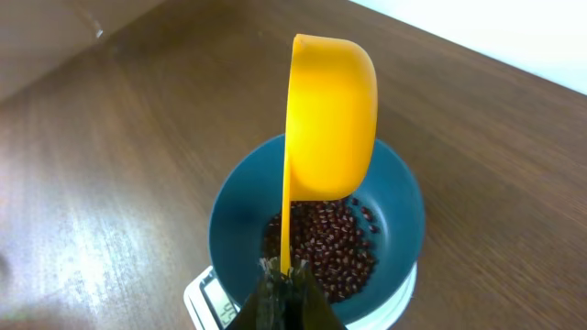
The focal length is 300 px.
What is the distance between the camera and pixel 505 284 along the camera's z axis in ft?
0.846

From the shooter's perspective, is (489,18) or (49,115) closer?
(489,18)

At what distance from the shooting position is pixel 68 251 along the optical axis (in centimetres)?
40.7

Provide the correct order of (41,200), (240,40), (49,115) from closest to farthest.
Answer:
(41,200)
(240,40)
(49,115)

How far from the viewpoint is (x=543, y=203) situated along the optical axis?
0.285 metres

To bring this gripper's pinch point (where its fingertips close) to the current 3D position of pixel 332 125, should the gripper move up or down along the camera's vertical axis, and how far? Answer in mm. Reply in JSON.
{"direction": "up", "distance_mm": 48}

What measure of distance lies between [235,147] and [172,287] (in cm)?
19.8

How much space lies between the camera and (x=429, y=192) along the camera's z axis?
321 mm

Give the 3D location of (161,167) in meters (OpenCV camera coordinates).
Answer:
(-0.195, 0.004, 0.449)

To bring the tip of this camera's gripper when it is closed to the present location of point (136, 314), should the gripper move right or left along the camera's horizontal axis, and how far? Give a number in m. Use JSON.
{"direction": "left", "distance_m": 0.173}

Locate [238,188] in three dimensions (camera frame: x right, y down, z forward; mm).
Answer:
(-49, 22, 279)

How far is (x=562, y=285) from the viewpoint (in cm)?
24.8

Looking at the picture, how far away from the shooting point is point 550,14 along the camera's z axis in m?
0.316

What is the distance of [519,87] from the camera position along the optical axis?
1.193 ft

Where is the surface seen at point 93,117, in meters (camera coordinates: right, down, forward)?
(-0.386, -0.091, 0.576)

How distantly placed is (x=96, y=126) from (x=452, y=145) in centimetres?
59.5

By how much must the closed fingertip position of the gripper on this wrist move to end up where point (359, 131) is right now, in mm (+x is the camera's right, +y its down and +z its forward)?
(24, -46, 9)

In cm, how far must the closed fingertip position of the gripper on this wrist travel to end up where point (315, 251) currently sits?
18.4

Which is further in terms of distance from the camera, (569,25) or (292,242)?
(569,25)

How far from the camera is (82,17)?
715 mm

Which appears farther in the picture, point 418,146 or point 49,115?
point 49,115

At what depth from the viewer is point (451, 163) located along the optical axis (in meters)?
0.332

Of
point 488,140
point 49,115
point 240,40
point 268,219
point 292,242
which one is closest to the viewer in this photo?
point 292,242

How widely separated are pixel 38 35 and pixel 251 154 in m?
0.750

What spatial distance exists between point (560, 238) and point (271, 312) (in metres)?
0.323

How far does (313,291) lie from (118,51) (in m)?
0.813

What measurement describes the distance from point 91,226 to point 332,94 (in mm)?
451
